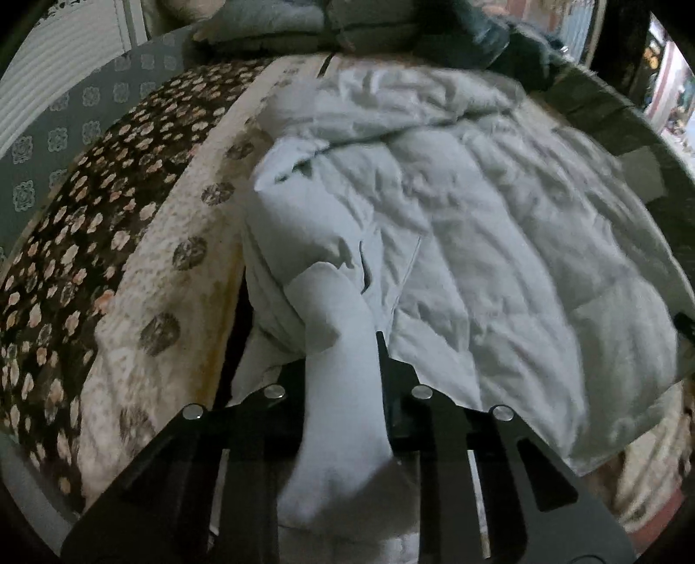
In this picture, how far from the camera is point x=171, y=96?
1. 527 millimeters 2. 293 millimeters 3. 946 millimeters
1
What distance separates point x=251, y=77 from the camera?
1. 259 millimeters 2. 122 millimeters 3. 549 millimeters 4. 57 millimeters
3
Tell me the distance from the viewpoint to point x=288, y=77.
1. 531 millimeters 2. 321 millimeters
1
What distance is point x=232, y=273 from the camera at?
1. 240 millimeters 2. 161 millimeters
1
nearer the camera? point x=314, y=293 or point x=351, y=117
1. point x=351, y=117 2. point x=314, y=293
2
